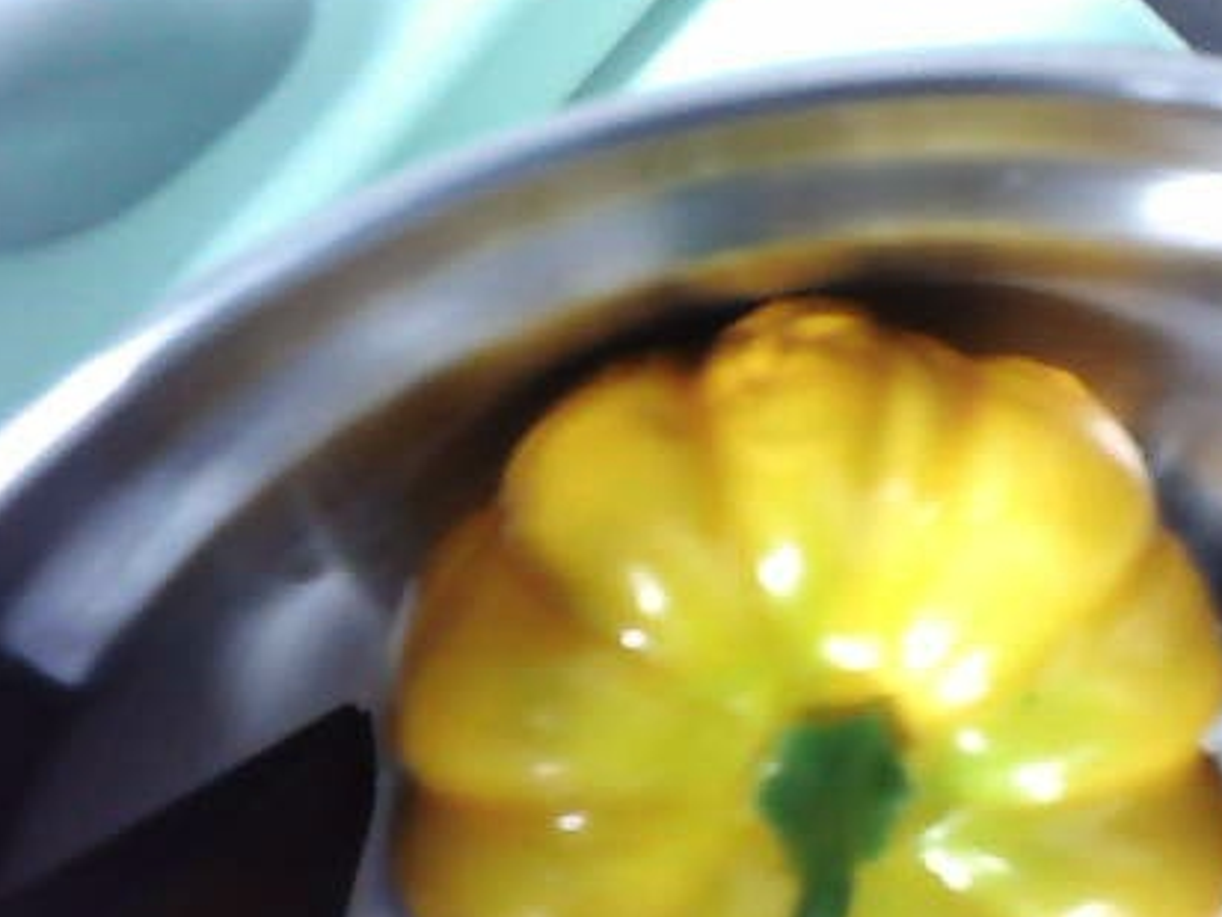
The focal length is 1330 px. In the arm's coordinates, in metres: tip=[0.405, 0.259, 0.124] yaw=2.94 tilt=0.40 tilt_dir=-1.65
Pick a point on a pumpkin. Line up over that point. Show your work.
Pumpkin: at (829, 879)
Where the gripper would land: (817, 747)
Gap right in the picture: about 0.002 m
Gap up in the picture: about -0.005 m
Picture right, in the arm's axes = (cos(yaw), sin(yaw)) = (cos(2.94), sin(2.94)) = (-0.980, 0.200)
Picture up, in the arm's axes = (-sin(yaw), cos(yaw)) = (-0.200, -0.980)
Move = gap right * picture right + gap up * picture up = 0.002 * (-0.980, 0.200) + (-0.005) * (-0.200, -0.980) = (-0.001, 0.005) m
Goal = tip + move = (0.405, 0.259) + (-0.001, 0.005) = (0.404, 0.264) m
Length of the move = sqrt((-0.001)^2 + 0.005^2) = 0.005 m
Lined up already (within 0.02 m)? 0.005 < 0.02, so yes
